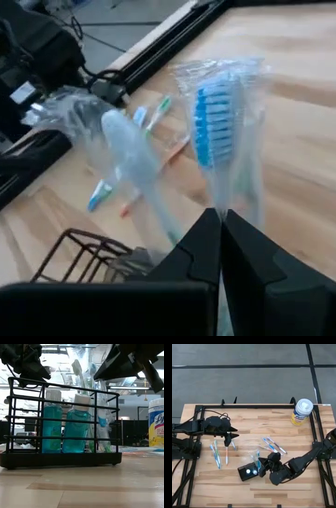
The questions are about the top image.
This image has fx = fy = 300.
Depth to the wrapped blue-bristled toothbrush at (218, 126), please.
Answer: 3.8 in
Is the surface at (6, 192) farther from the camera than the surface at (333, 70)?
Answer: yep
Figure out whether the surface at (301, 212) or the surface at (41, 249) is nearer the camera.
Answer: the surface at (301, 212)
For this image, determine the depth of the surface at (23, 203).
Answer: 18.6 in
Is the surface at (185, 197) more than 6 in from where the picture was taken?
Answer: yep
Next, the distance between the wrapped blue-bristled toothbrush at (218, 126) and the surface at (185, 197).
Answer: 9.5 in
